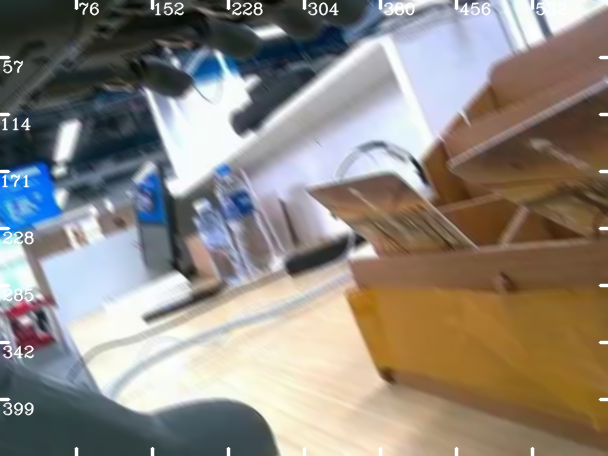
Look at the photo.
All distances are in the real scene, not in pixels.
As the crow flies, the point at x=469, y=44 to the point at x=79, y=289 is 54.0 inches.
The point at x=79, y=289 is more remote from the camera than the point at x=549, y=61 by 47.2 inches.
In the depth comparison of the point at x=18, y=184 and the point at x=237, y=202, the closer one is the point at x=237, y=202.
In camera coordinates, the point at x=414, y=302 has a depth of 8.6 inches.
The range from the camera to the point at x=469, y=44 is 22.5 inches.
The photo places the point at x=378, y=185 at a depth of 6.9 inches.
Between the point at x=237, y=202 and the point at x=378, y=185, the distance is 29.7 inches.
